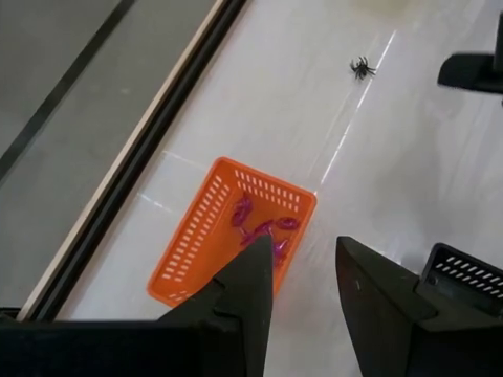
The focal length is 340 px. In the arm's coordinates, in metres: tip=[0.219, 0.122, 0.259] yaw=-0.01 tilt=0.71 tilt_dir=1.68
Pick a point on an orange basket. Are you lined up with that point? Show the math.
Orange basket: at (211, 233)
Spot straight below the gripper: (311, 298)
Gap right in the picture ≈ -0.110 m
Gap up in the picture ≈ 0.071 m
Picture right, in the arm's axes = (cos(yaw), sin(yaw)) = (cos(-0.01), sin(-0.01)) = (1.000, -0.010)
Picture up, in the arm's axes = (-sin(yaw), cos(yaw)) = (0.010, 1.000)
Move = gap right × picture right + gap up × picture up = -0.110 × (1.000, -0.010) + 0.071 × (0.010, 1.000) = (-0.109, 0.072) m
New position = tip + move = (0.219, 0.122) + (-0.109, 0.072) = (0.110, 0.194) m
Distance to move = √((-0.109)² + 0.072²) = 0.131 m
Lined up (within 0.02 m)? 0.131 ≥ 0.02, so no
